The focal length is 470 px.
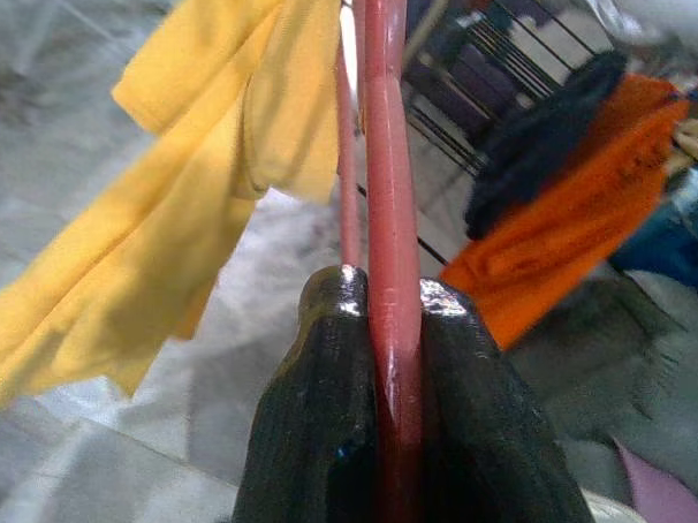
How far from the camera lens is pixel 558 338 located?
970 millimetres

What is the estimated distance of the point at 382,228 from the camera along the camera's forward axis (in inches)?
3.18

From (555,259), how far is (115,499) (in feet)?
2.551

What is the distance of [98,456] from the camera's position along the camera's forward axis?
27.85 inches

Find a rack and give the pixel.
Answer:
(515, 51)

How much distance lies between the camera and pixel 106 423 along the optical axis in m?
0.738

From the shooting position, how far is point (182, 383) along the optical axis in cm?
84.4

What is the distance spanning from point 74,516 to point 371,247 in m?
0.786

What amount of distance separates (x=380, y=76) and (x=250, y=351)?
922 millimetres

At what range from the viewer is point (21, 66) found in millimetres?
978

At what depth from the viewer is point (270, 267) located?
111.7 centimetres

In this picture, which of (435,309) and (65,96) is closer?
(435,309)

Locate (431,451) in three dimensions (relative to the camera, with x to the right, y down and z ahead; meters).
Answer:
(0.011, 0.025, 0.062)

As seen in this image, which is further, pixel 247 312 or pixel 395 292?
pixel 247 312

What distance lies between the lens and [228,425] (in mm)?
852

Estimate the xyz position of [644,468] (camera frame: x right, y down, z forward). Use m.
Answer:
(0.413, 0.289, 0.642)

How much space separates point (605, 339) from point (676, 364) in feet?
0.552

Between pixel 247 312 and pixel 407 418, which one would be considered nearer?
pixel 407 418
